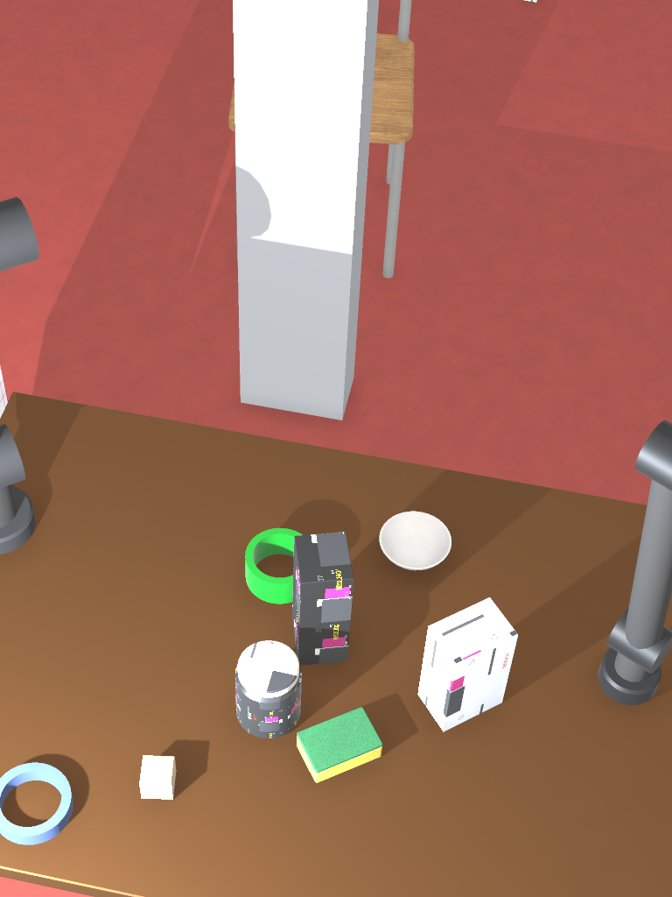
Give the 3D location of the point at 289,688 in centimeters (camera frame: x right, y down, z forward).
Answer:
(-5.9, 30.3, 183.6)

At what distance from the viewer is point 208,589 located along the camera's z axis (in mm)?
2060

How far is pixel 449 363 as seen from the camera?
3604 mm

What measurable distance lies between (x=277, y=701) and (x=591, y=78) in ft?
10.042

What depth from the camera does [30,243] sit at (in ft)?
6.028

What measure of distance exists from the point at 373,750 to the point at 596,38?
3234 millimetres

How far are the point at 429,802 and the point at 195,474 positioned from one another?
24.67 inches

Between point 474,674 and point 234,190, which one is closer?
point 474,674

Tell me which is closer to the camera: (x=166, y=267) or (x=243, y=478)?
(x=243, y=478)

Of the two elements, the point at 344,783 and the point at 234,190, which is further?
the point at 234,190

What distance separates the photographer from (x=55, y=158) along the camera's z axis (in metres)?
4.063

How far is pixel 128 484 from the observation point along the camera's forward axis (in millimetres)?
2178

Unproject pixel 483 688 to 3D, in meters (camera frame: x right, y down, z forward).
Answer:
(0.191, 0.311, 1.892)

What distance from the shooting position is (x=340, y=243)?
3048 mm

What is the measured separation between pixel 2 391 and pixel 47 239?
5.351 ft

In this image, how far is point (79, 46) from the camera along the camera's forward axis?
4413 millimetres

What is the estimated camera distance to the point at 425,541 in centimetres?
212.4
